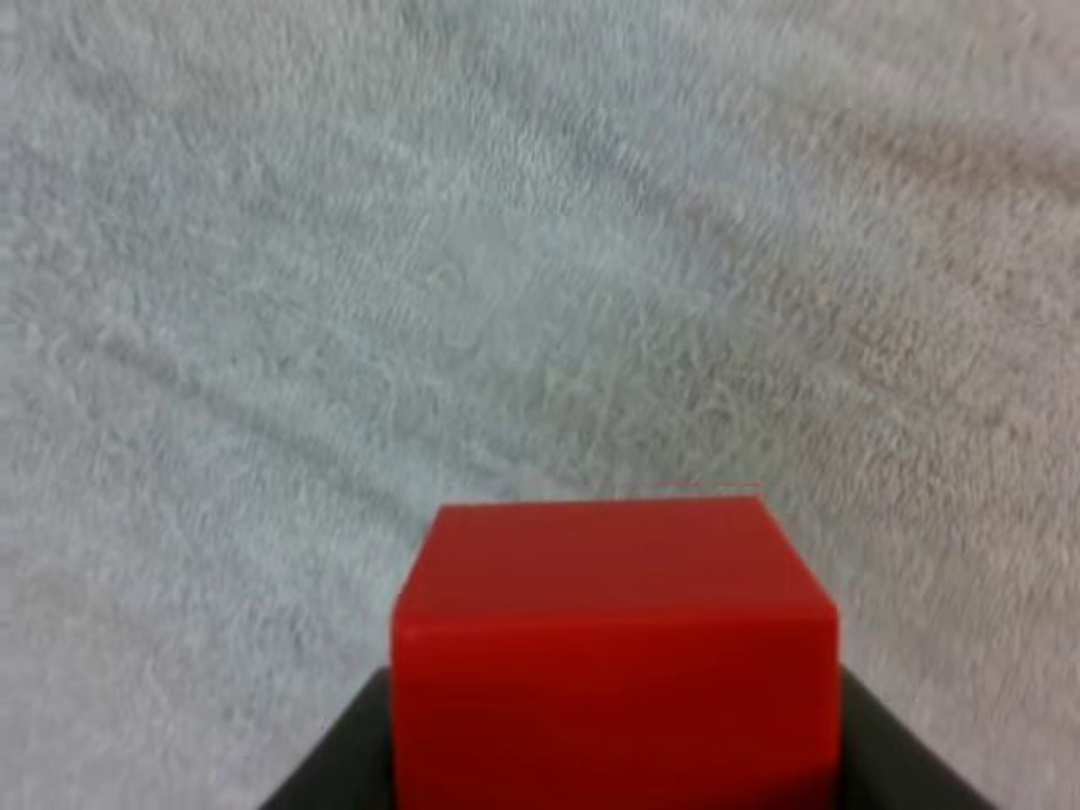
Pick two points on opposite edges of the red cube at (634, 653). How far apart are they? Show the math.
Actual size: about 3.8 cm
Edge pixels: (392, 653), (837, 653)
Size in pixels = 837 - 392 = 445 px
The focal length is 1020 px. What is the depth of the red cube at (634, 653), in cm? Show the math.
Depth = focal length * actual size / size in pixels = 1020 * 3.8 / 445 = 8.7 cm
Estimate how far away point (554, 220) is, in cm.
26.1
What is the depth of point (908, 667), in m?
0.285
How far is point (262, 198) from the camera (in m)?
0.259
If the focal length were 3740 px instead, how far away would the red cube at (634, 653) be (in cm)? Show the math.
Depth = focal length * actual size / size in pixels = 3740 * 3.8 / 445 = 31.9 cm
